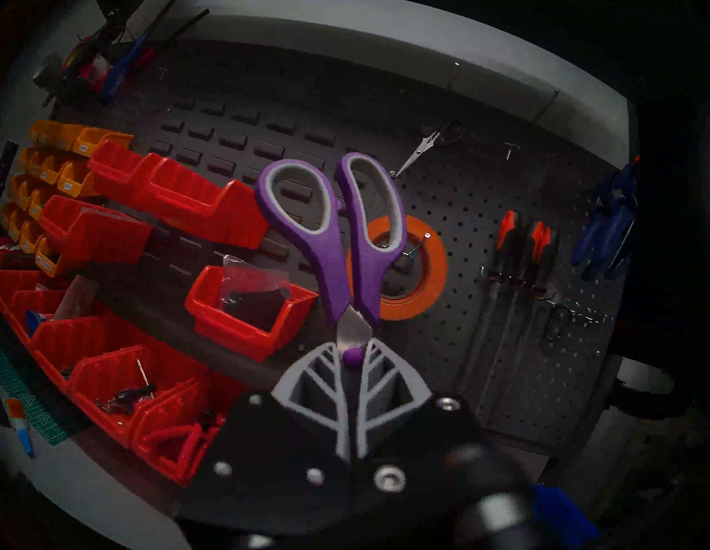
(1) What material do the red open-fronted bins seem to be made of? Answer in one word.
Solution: Plastic
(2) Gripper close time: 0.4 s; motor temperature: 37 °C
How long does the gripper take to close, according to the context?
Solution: The gripper close time is 0.4 s.
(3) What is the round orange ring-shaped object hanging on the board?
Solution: It looks like a roll of orange tape.
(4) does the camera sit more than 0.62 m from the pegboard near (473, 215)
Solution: no
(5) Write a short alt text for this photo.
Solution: A robot gripper holds a pair of purple-handled scissors in front of a pegboard with tools and bins.
